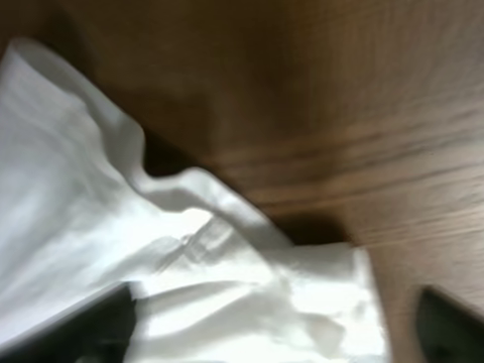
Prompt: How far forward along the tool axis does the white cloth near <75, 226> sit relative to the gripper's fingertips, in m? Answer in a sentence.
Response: Ignoring sideways offset, the white cloth near <75, 226> is ahead of the fingertips along the tool axis by 0.054 m.

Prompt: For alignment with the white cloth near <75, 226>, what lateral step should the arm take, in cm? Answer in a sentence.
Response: The lateral offset of the white cloth near <75, 226> from the gripper fingertips is 9.2 cm to the left.

